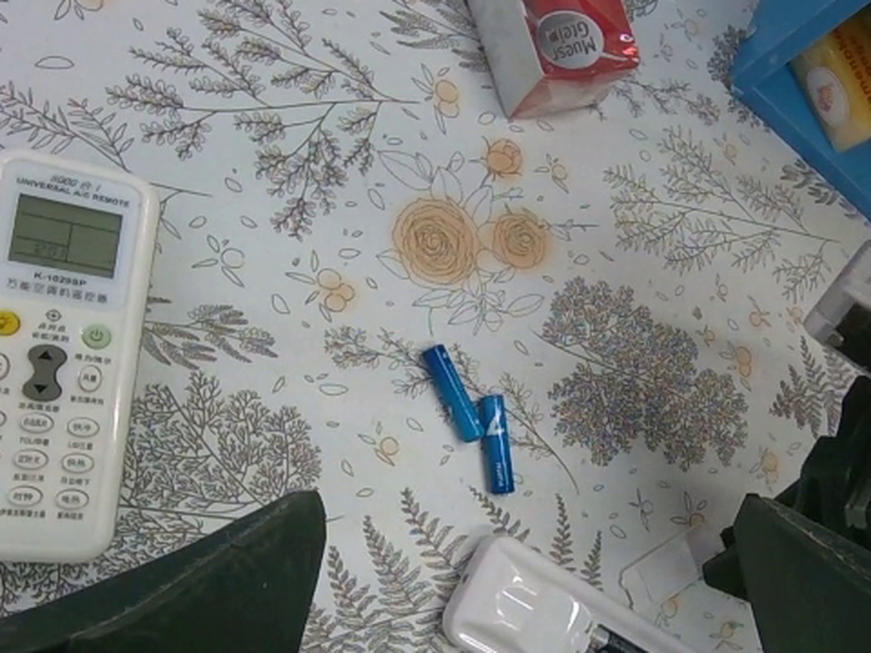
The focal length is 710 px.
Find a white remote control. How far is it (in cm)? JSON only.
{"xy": [66, 229], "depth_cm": 23.0}
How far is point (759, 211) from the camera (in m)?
0.40
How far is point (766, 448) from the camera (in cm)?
38.9
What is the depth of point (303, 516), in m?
0.14
